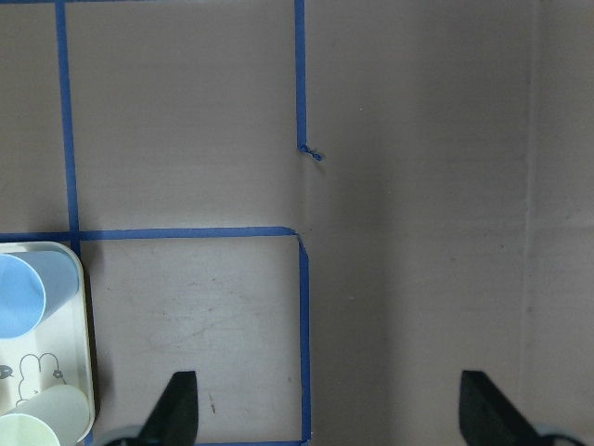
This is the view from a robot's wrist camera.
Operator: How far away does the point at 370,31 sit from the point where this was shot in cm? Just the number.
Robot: 43.8
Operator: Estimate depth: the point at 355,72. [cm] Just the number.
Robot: 44.2
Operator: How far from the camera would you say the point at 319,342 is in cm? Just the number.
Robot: 46.8
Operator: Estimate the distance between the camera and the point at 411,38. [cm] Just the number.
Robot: 44.0
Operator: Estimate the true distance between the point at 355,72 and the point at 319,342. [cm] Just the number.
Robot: 28.8
